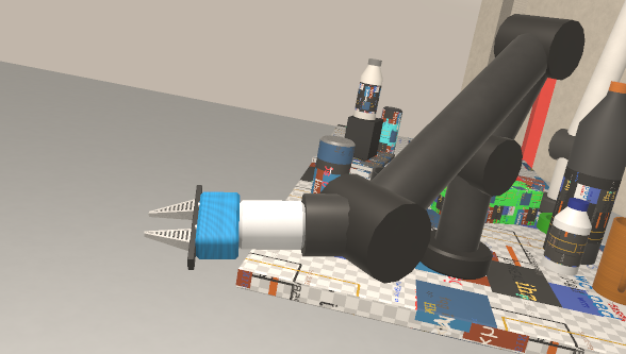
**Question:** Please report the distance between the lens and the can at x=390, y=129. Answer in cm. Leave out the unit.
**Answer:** 149.2

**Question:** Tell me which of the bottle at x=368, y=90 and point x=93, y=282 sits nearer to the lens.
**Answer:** bottle at x=368, y=90

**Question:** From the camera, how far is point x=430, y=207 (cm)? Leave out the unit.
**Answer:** 115.1

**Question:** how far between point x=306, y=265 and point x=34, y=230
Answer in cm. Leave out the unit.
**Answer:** 186.5

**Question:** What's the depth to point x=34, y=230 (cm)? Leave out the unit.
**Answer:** 228.0

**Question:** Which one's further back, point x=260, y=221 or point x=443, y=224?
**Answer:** point x=443, y=224

